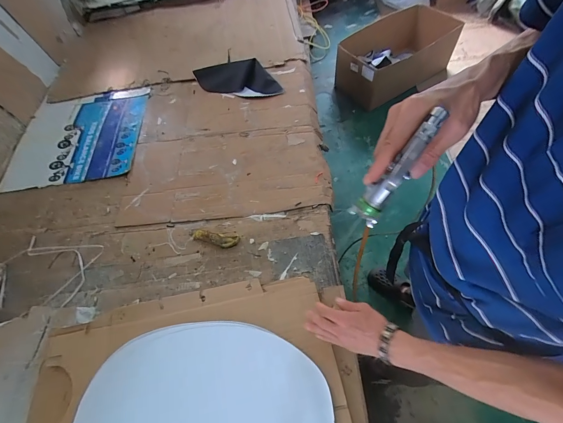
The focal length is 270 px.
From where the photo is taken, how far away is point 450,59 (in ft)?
6.98

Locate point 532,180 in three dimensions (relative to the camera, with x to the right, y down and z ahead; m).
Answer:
(0.266, -0.033, 0.290)

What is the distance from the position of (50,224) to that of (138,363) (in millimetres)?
633

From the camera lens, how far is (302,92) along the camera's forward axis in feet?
3.65

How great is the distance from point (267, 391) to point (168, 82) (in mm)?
1234

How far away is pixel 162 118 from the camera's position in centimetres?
109.6

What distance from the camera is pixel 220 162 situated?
0.94 metres

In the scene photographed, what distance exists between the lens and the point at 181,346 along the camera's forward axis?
0.58 metres

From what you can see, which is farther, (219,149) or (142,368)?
(219,149)

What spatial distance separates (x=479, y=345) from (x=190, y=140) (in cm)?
98.9

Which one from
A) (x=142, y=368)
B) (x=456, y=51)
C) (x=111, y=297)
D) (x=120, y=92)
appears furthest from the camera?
(x=456, y=51)

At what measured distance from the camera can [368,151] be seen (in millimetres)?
1834

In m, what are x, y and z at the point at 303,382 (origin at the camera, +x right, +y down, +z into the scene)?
(0.045, 0.346, 0.553)

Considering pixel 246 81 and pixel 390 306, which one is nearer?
pixel 246 81

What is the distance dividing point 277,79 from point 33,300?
1.11 meters

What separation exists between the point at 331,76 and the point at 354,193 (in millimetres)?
1193

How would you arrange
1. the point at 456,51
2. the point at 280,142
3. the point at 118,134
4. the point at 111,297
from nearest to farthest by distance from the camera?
the point at 111,297, the point at 280,142, the point at 118,134, the point at 456,51

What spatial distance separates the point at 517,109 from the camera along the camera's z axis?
1.019ft

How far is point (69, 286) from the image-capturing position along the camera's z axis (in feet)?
2.42

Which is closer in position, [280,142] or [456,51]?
[280,142]

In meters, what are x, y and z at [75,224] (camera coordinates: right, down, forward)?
(-0.669, 0.043, 0.885)

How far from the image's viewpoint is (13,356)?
0.60 m

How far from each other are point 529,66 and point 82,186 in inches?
46.64
